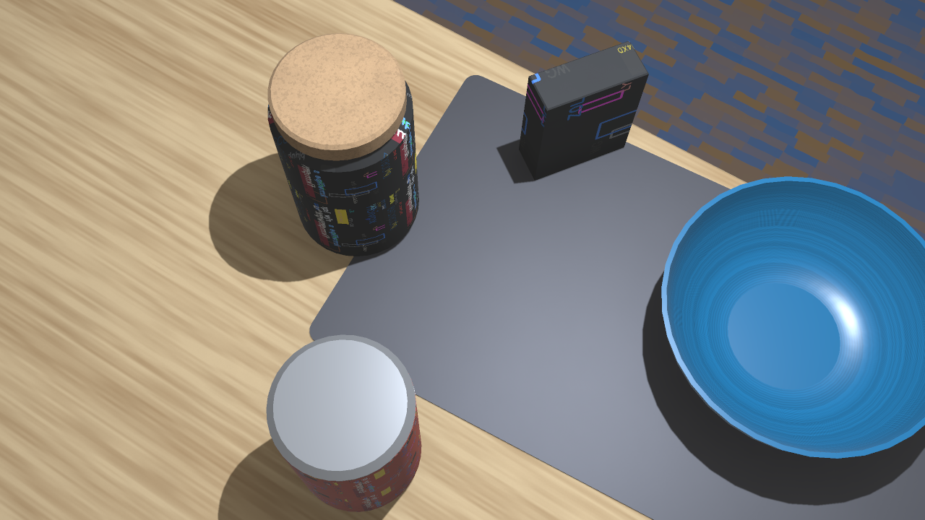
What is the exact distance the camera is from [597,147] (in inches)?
24.81

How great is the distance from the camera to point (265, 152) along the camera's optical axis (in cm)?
64.4

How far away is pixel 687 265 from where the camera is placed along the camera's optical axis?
0.584 m

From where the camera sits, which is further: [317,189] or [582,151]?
[582,151]

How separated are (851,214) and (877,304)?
0.059 m

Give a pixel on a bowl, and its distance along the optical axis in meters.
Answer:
[801, 316], 0.597 meters

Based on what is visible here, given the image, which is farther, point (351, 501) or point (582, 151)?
point (582, 151)

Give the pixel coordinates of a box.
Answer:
(581, 109)

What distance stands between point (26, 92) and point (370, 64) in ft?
0.981

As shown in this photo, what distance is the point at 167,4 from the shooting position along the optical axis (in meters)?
0.692

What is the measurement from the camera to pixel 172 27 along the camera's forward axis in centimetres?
68.4

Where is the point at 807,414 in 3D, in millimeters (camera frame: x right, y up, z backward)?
(207, -93, -567)

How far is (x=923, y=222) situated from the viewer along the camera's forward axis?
1.569 meters

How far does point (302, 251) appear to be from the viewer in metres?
0.616

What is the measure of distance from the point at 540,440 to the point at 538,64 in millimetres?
1207

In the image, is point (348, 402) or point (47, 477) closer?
point (348, 402)

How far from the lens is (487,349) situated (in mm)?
590

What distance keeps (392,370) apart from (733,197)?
0.248 m

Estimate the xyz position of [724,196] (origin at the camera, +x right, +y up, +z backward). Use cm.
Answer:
(16.0, 3.9, -57.6)
